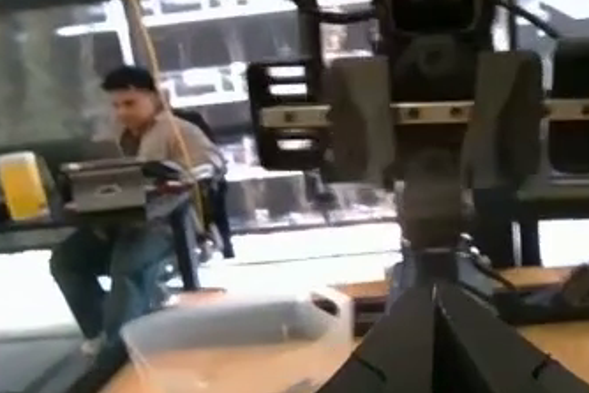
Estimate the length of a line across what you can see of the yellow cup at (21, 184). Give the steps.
True size ≈ 21.3 cm
Opposite edges: (14, 153), (29, 216)
Size in pixels = sqrt((29 - 14)^2 + (216 - 153)^2) = 65 px
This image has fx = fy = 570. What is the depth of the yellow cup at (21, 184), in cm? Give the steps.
Distance from the camera = focal length * true size / size in pixels = 570 * 21.3 / 65 = 186.8 cm
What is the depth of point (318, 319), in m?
0.618
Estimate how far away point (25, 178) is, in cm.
186.8
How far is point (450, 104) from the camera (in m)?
0.270
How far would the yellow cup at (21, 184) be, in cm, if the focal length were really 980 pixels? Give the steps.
Distance from the camera = focal length * true size / size in pixels = 980 * 21.3 / 65 = 321.1 cm
